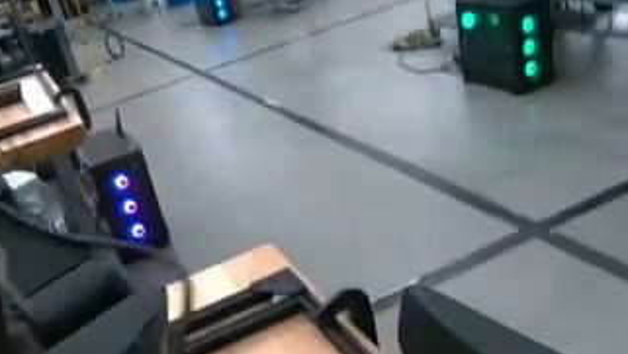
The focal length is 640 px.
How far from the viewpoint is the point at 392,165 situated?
123.04 inches

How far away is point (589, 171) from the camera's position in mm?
2734

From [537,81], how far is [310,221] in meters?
1.651

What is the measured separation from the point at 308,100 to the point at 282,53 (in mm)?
1277

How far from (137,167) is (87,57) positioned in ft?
13.431

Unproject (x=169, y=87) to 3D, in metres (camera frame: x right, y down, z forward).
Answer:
(-1.186, -0.733, 5.111)

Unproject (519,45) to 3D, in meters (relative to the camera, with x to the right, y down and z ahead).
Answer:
(1.057, -0.682, 3.510)

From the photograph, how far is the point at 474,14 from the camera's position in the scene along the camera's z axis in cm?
368.8

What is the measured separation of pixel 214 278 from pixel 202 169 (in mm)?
2630

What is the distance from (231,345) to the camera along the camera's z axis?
0.784 meters

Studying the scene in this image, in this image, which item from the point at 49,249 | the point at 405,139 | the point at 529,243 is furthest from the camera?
the point at 405,139

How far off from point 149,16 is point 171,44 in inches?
43.62

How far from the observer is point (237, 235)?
2.772 meters

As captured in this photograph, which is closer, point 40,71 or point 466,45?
point 40,71

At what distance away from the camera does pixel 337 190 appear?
9.740 ft

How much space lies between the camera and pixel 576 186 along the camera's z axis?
2.642 meters

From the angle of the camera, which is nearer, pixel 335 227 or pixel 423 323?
pixel 423 323

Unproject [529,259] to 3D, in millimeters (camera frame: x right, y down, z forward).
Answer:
(727, 284, 2272)

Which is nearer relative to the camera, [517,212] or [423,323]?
[423,323]

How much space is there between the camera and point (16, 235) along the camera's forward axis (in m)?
0.410

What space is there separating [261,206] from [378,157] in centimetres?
66.0

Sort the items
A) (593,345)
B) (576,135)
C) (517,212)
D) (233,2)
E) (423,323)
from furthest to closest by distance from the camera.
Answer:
(233,2) > (576,135) > (517,212) > (593,345) > (423,323)

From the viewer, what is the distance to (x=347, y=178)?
307.1 cm
